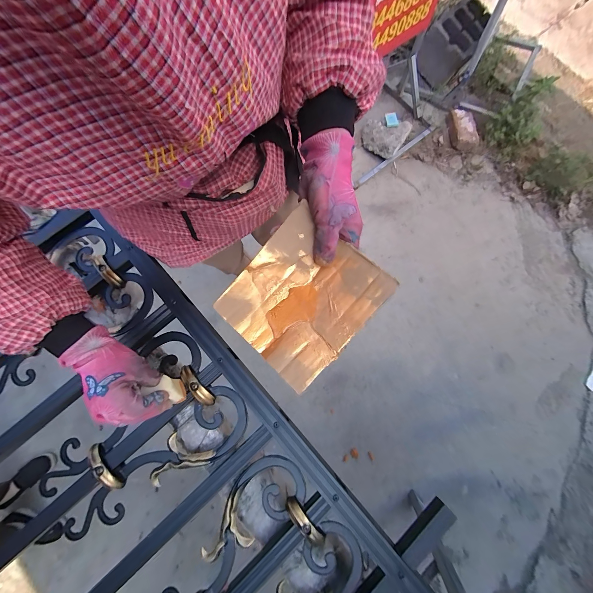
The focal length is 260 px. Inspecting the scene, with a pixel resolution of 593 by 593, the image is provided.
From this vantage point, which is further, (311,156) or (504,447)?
(504,447)

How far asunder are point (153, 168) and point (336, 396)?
107.6cm

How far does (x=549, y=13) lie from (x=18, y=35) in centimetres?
246.7

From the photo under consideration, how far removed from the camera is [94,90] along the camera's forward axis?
164 mm

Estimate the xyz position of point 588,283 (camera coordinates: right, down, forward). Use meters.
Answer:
(1.399, -0.060, 1.229)

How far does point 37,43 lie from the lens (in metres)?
0.139

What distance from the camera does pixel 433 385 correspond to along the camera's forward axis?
1.109 m

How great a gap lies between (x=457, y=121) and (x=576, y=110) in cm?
73.4

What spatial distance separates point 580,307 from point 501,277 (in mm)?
405

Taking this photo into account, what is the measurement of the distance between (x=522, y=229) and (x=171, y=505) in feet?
6.574

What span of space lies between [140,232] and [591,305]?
1.845m

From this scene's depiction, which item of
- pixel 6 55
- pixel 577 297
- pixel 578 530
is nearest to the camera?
pixel 6 55

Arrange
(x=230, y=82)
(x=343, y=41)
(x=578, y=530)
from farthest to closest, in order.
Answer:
(x=578, y=530) → (x=343, y=41) → (x=230, y=82)

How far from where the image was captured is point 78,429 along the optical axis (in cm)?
106.2

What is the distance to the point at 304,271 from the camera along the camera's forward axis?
0.954 feet

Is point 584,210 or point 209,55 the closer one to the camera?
point 209,55

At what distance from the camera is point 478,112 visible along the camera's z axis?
1.313m

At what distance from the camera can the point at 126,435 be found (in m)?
0.426

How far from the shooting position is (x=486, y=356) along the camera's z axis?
3.681 ft

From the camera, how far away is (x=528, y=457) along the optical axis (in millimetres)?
1068

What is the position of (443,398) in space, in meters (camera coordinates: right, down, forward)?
(0.627, 0.435, 1.097)

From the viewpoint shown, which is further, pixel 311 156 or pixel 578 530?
pixel 578 530

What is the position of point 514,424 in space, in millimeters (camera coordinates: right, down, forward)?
(918, 541, 1082)
